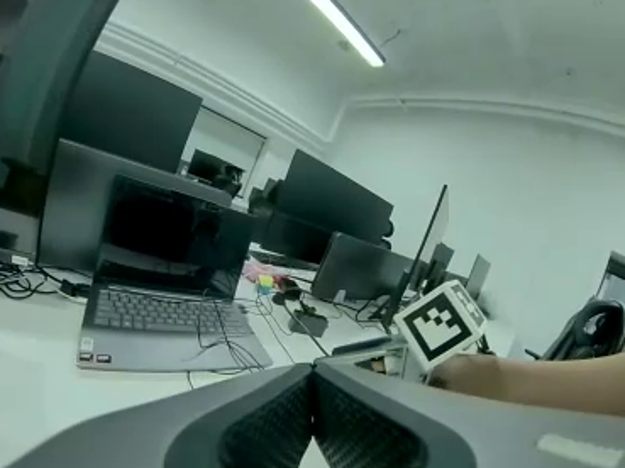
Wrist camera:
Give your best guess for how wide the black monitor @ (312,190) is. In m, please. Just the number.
0.22

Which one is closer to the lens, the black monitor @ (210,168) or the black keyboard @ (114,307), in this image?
black keyboard

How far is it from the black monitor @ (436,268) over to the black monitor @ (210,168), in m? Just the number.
2.47

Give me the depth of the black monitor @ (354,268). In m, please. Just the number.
0.92

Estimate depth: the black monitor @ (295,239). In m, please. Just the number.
0.90

